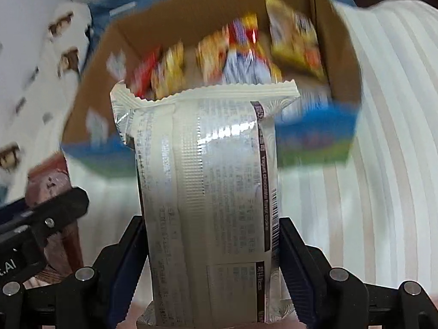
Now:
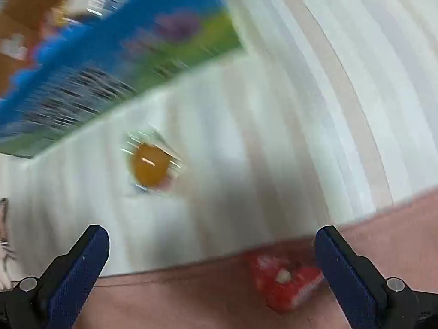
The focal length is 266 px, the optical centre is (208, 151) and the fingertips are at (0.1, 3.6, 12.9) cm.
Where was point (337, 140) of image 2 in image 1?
[395, 250]
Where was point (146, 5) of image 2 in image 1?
[307, 125]
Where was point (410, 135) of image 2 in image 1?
out of view
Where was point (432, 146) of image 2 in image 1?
out of view
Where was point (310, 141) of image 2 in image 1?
[377, 248]
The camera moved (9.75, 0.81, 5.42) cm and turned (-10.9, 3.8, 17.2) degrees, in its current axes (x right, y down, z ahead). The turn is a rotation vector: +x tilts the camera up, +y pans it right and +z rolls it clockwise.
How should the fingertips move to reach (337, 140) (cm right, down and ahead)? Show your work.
Same point in image 1: (395, 250)
Lens distortion: too large to triangulate
Estimated depth ≈ 18.2 cm
Right of the camera ≈ 9.7 cm
Down from the camera ≈ -0.8 cm
From the fingertips = (right, down, depth) − fingertips = (9.7, -0.8, 18.2) − (0.1, 3.6, 12.9) = (9.6, -4.4, 5.3) cm
Between the fingers? no
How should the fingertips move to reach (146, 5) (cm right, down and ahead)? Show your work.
Same point in image 1: (307, 125)
Lens distortion: too large to triangulate
Estimated depth ≈ 14.7 cm
Right of the camera ≈ -3.9 cm
Down from the camera ≈ -9.3 cm
From the fingertips = (right, down, depth) − fingertips = (-3.9, -9.3, 14.7) − (0.1, 3.6, 12.9) = (-4.0, -12.9, 1.8) cm
Between the fingers? no
